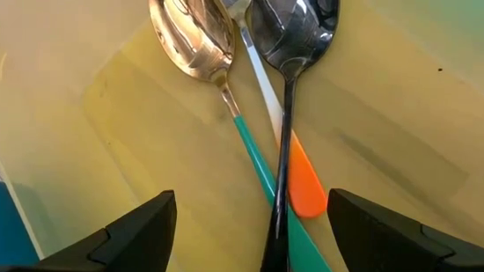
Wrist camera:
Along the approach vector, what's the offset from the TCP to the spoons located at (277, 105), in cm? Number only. 5.6
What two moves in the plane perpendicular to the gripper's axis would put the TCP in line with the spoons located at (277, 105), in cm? 1.3 right / 2.8 up
